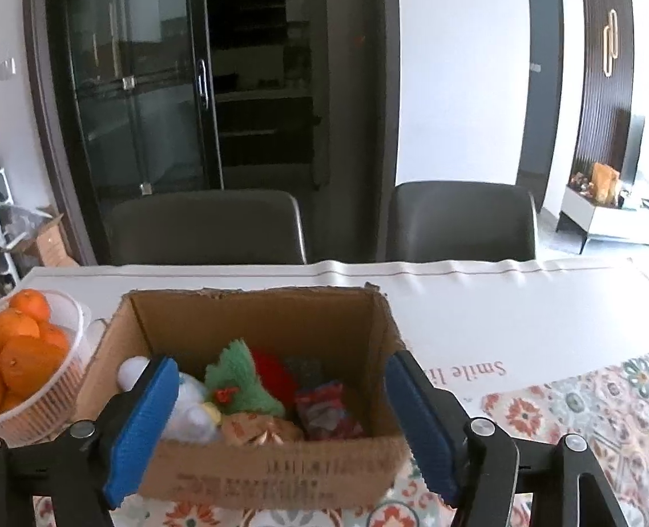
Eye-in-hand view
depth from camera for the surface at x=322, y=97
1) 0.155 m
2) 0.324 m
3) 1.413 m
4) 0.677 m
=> 3
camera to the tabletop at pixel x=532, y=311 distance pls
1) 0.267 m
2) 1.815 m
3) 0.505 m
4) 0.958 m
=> 3
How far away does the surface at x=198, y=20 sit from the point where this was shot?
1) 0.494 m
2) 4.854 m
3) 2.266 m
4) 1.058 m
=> 4
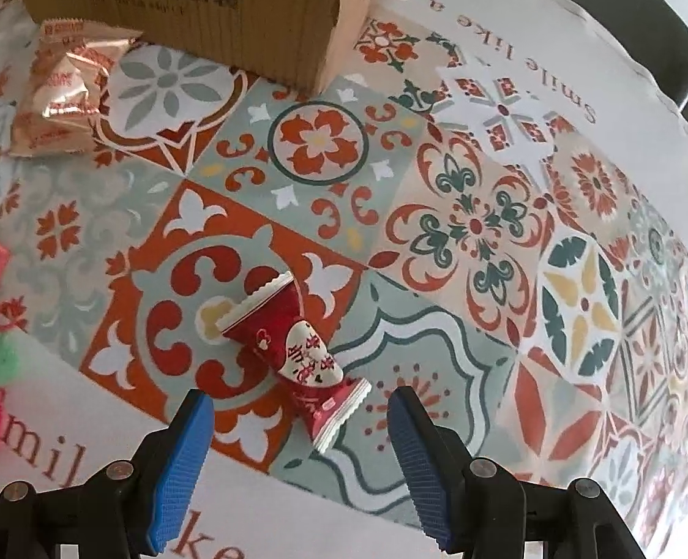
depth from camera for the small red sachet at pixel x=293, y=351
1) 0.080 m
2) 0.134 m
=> 2
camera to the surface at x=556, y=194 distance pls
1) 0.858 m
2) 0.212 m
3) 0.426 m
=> 2
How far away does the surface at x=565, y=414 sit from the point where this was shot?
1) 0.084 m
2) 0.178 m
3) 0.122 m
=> 2
